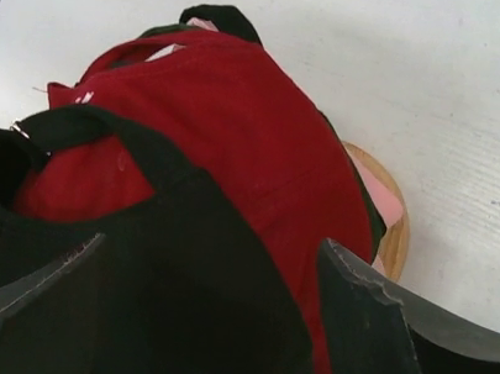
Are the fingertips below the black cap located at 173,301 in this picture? no
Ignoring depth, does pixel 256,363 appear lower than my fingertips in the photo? yes
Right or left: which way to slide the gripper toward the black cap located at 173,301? left
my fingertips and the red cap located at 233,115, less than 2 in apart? no
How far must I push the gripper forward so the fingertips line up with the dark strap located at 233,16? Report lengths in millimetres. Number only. 140
